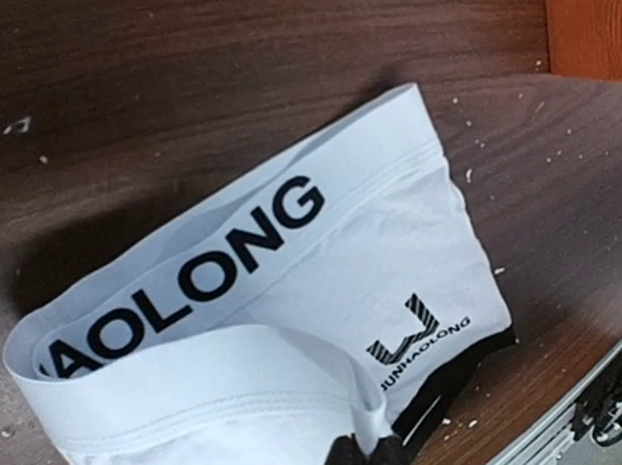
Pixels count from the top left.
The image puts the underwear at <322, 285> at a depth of 189 mm.
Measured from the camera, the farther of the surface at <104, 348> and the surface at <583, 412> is the surface at <583, 412>.
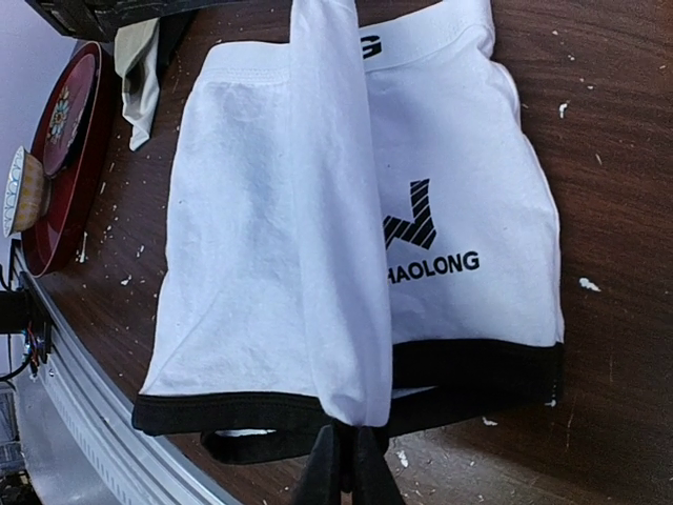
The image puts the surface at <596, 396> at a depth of 102 mm.
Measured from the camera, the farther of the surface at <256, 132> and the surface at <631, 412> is the surface at <256, 132>.
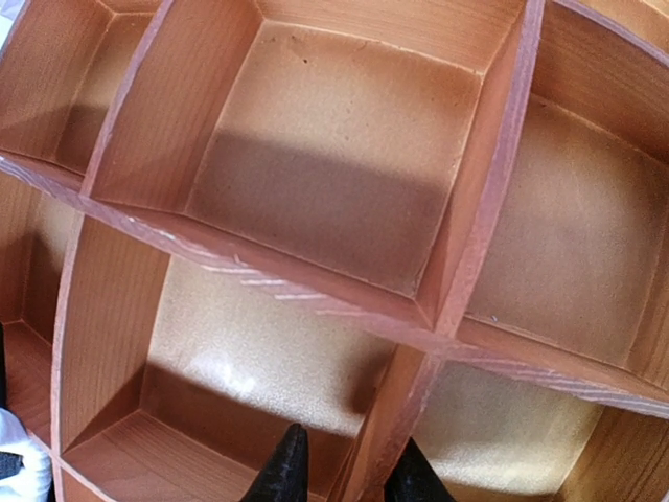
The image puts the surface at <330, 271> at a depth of 110 mm.
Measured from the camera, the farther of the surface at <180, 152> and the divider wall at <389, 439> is the surface at <180, 152>.
